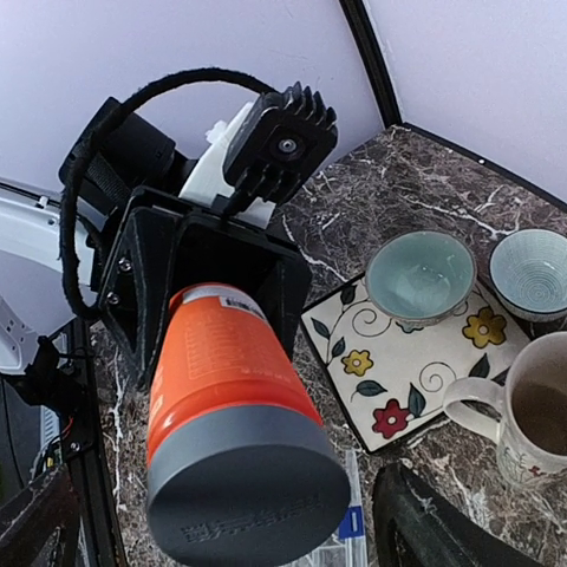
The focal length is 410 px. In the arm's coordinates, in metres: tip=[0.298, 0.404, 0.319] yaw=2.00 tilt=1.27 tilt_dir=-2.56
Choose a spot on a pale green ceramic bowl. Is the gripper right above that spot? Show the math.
Pale green ceramic bowl: at (419, 274)
Going straight down, the gripper lands at: (226, 489)
Error right in the image ≈ 0.113 m
Error up in the image ≈ 0.271 m
Image right, in the arm's axes = (cos(yaw), sin(yaw)) = (cos(2.00), sin(2.00)) = (-0.416, 0.909)
Image up, in the arm's axes = (-sin(yaw), cos(yaw)) = (-0.909, -0.416)
Move = error right × image right + error up × image up = 0.113 × (-0.416, 0.909) + 0.271 × (-0.909, -0.416) = (-0.293, -0.010) m
Target = tip + move = (0.298, 0.404) + (-0.293, -0.010) = (0.005, 0.394) m
Distance to move = √((-0.293)² + (-0.010)²) = 0.293 m
Lined up (within 0.02 m)? 0.293 ≥ 0.02, so no
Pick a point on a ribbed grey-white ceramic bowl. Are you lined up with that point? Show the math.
Ribbed grey-white ceramic bowl: at (538, 269)
Going straight down, the gripper lands at: (226, 489)
Error right in the image ≈ 0.248 m
Error up in the image ≈ 0.231 m
Image right, in the arm's axes = (cos(yaw), sin(yaw)) = (cos(2.00), sin(2.00)) = (-0.416, 0.909)
Image up, in the arm's axes = (-sin(yaw), cos(yaw)) = (-0.909, -0.416)
Move = error right × image right + error up × image up = 0.248 × (-0.416, 0.909) + 0.231 × (-0.909, -0.416) = (-0.313, 0.129) m
Target = tip + move = (0.298, 0.404) + (-0.313, 0.129) = (-0.015, 0.533) m
Distance to move = √((-0.313)² + 0.129²) = 0.339 m
Lined up (within 0.02 m)? 0.339 ≥ 0.02, so no
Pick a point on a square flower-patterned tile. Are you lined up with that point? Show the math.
Square flower-patterned tile: at (378, 372)
Going straight down, the gripper lands at: (226, 489)
Error right in the image ≈ 0.035 m
Error up in the image ≈ 0.191 m
Image right, in the arm's axes = (cos(yaw), sin(yaw)) = (cos(2.00), sin(2.00)) = (-0.416, 0.909)
Image up, in the arm's axes = (-sin(yaw), cos(yaw)) = (-0.909, -0.416)
Move = error right × image right + error up × image up = 0.035 × (-0.416, 0.909) + 0.191 × (-0.909, -0.416) = (-0.188, -0.048) m
Target = tip + move = (0.298, 0.404) + (-0.188, -0.048) = (0.110, 0.356) m
Distance to move = √((-0.188)² + (-0.048)²) = 0.194 m
Lined up (within 0.02 m)? 0.194 ≥ 0.02, so no
